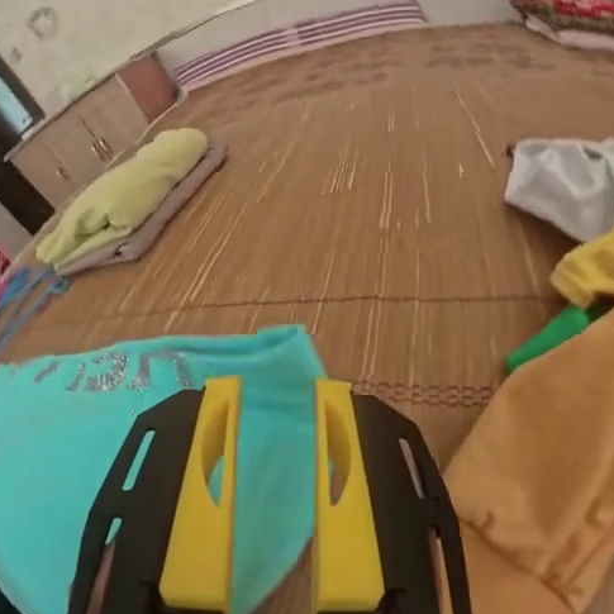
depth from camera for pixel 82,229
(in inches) I'd estimate 18.9 inches.
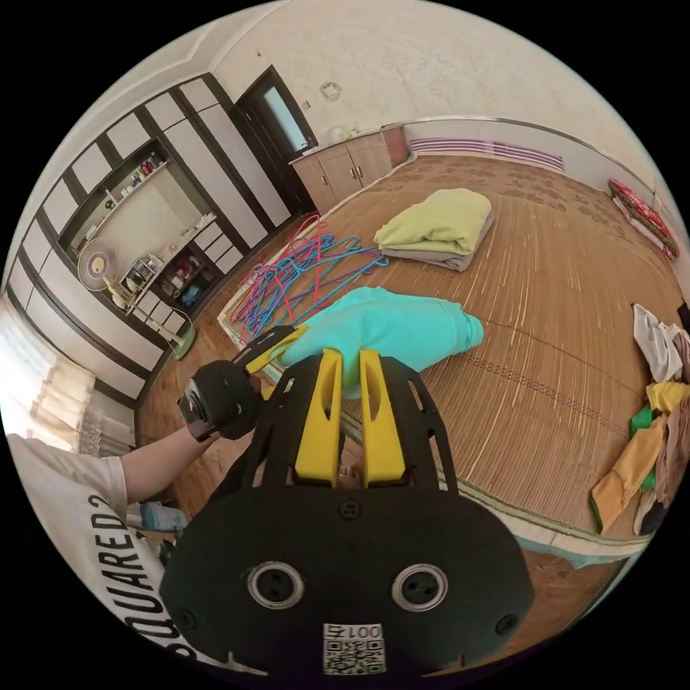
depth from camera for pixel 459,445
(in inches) I'd estimate 9.2 inches.
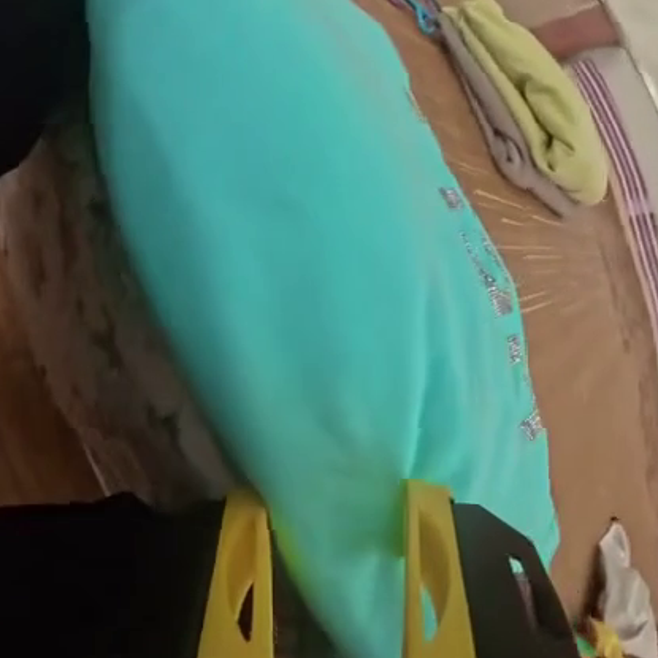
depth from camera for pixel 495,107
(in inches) I'd estimate 18.4 inches.
